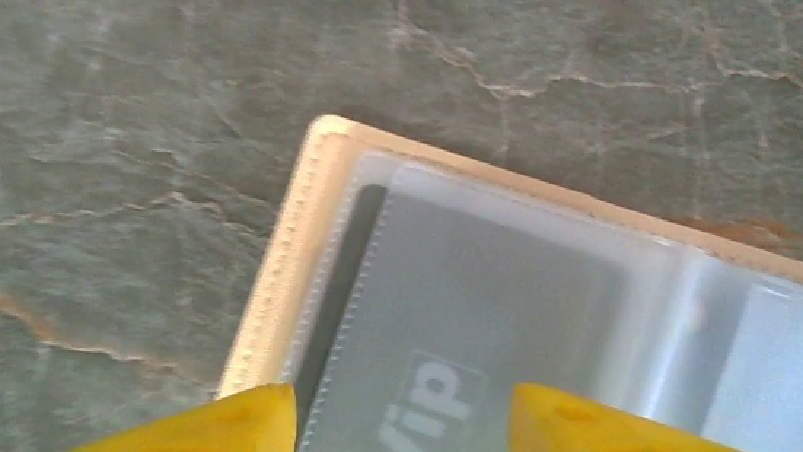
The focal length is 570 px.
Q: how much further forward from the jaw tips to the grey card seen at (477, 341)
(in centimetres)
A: About 1.8 cm.
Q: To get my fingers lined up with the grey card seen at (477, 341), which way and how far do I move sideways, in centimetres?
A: 1.4 cm to the right.
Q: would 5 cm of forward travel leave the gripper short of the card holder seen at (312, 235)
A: No.
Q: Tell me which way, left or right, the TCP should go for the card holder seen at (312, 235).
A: Left.
